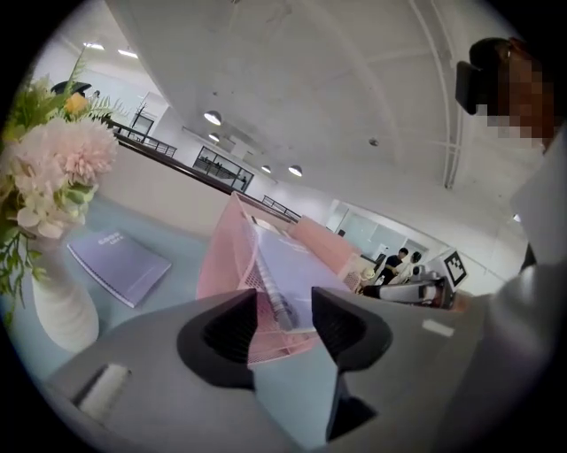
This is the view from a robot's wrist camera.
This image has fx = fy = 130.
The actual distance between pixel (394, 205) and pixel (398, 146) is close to 1.5m.
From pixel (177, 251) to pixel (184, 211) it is 0.2m.
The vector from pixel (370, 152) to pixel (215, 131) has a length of 6.3m.
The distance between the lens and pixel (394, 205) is 2.9m.
